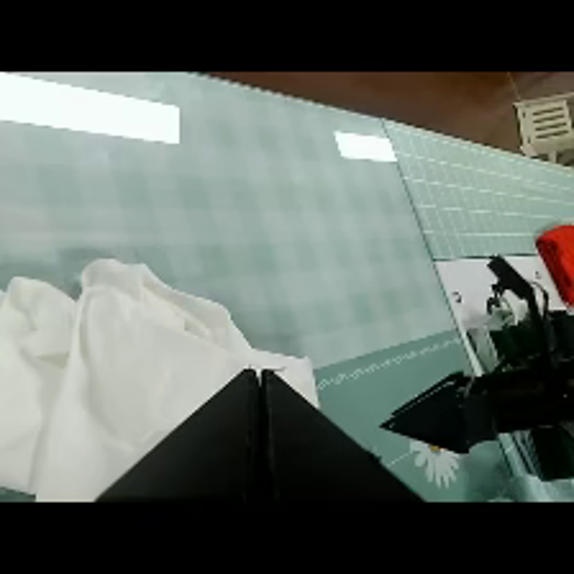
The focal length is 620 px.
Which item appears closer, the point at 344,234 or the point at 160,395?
the point at 160,395

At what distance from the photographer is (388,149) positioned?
0.995 meters

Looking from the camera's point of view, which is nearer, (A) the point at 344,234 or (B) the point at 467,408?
(B) the point at 467,408

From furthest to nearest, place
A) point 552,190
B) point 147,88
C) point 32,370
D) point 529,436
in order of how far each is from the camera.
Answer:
point 552,190 > point 529,436 > point 147,88 > point 32,370

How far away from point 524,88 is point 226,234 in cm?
508.9

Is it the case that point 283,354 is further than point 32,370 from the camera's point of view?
Yes

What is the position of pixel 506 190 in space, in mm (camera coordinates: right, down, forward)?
(513, -229, 1324)

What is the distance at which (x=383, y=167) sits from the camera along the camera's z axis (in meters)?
0.962

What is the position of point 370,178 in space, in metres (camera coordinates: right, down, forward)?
(0.154, -0.178, 0.921)

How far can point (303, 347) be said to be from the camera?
0.679 metres

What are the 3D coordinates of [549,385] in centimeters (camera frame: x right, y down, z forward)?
(23.8, 7.5, 51.8)

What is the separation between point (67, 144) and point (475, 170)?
91.6 cm

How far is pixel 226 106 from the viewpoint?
0.734 metres

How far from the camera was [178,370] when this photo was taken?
534 millimetres

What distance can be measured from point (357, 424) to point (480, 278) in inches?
19.49

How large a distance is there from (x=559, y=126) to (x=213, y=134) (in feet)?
13.759

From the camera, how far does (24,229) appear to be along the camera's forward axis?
19.36 inches

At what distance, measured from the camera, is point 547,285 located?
1.310 meters

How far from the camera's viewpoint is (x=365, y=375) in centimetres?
73.9

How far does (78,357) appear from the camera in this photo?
484 mm

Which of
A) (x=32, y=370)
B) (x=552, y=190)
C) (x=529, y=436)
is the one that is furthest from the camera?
(x=552, y=190)

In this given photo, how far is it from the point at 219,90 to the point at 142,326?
0.348m

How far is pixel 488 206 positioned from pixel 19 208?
969 mm
